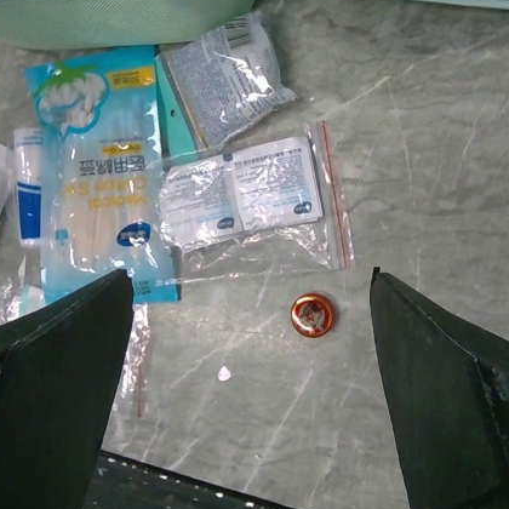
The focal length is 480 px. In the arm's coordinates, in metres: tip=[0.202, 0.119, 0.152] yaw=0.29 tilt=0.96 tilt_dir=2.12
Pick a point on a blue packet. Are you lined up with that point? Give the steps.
Blue packet: pixel (95, 102)
Spot straight below the gripper: (343, 261)
Offset right in the image ≈ -0.163 m
Offset up in the image ≈ 0.106 m
Image right, in the arm's axes = (cos(yaw), sin(yaw)) = (cos(0.29), sin(0.29)) = (0.958, 0.286)
Image up, in the arm's axes = (-sin(yaw), cos(yaw)) = (-0.286, 0.958)
Move = offset right * image right + offset up * image up = -0.163 * (0.958, 0.286) + 0.106 * (-0.286, 0.958) = (-0.186, 0.055) m
Goal = tip + move = (0.202, 0.119) + (-0.186, 0.055) = (0.016, 0.174) m
Distance to move = sqrt((-0.186)^2 + 0.055^2) = 0.194 m
Lined up (within 0.02 m)? 0.194 >= 0.02, so no
